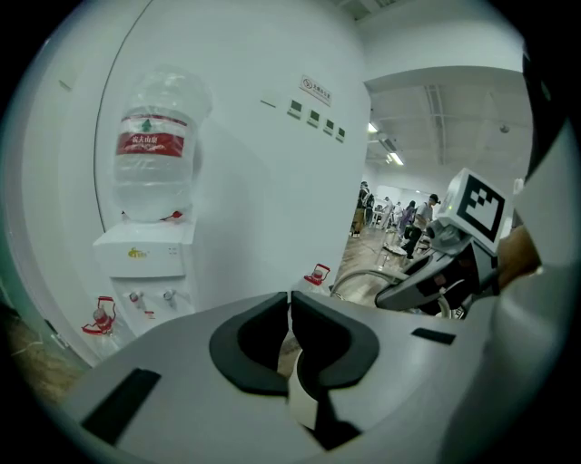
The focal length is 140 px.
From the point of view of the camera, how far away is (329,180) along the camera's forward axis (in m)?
0.844

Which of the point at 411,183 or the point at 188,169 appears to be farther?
the point at 411,183

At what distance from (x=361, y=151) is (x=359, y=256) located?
77.69 inches

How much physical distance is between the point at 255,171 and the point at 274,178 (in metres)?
0.102

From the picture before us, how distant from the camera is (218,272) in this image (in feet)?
2.076

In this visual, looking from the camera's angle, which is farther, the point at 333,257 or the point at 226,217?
the point at 333,257

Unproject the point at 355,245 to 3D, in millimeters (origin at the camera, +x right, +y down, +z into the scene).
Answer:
(1505, 352, 2974)

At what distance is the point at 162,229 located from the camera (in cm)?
28.9

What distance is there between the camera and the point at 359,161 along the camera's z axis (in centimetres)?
96.0

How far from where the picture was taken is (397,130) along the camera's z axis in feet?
8.666

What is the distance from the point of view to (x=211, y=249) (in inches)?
23.04

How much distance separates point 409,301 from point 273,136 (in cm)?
72.6

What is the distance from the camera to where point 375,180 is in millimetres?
4604

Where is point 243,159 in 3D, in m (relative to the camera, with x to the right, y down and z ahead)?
(-0.201, -0.305, 0.540)

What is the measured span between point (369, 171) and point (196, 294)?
5.464 meters

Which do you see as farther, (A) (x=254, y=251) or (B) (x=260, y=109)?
(A) (x=254, y=251)

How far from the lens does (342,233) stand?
112.0 centimetres

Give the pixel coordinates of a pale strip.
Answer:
[304, 399]
